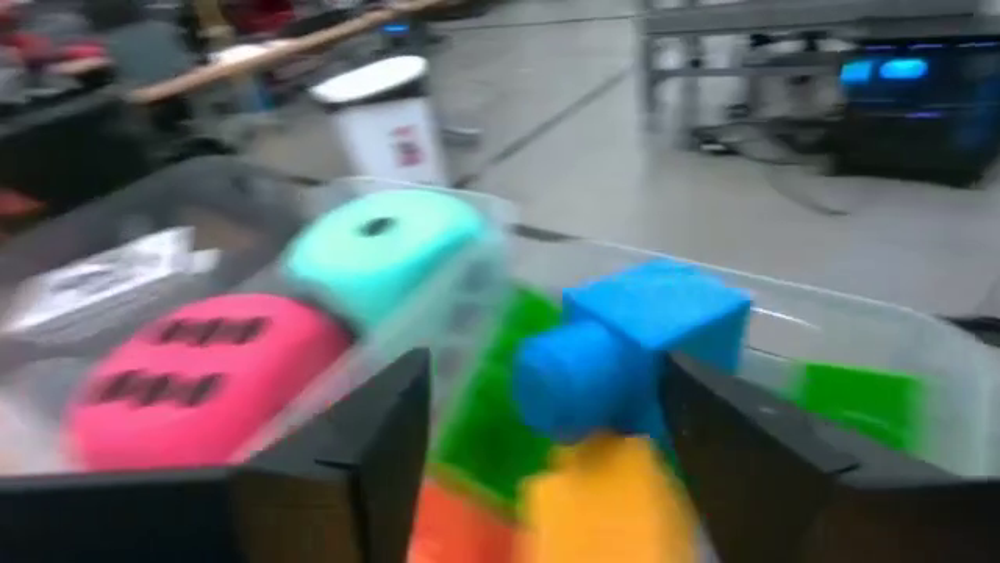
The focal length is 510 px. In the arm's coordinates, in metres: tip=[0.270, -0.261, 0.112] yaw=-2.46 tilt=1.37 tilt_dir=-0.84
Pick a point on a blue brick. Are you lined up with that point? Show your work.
Blue brick: pixel (635, 347)
Where the gripper would land if it went straight down: (552, 377)
Error right in the image ≈ 0.018 m
Error up in the image ≈ 0.007 m
Image right, in the arm's axes = (cos(yaw), sin(yaw)) = (cos(-2.46), sin(-2.46)) = (-0.777, -0.630)
Image up, in the arm's axes = (-sin(yaw), cos(yaw)) = (0.630, -0.777)
Move = error right × image right + error up × image up = 0.018 × (-0.777, -0.630) + 0.007 × (0.630, -0.777) = (-0.010, -0.017) m
Target = tip + move = (0.270, -0.261) + (-0.010, -0.017) = (0.260, -0.278) m
Distance to move = √((-0.010)² + (-0.017)²) = 0.01972 m
Lined up (within 0.02 m)? 0.01972 < 0.02, so yes
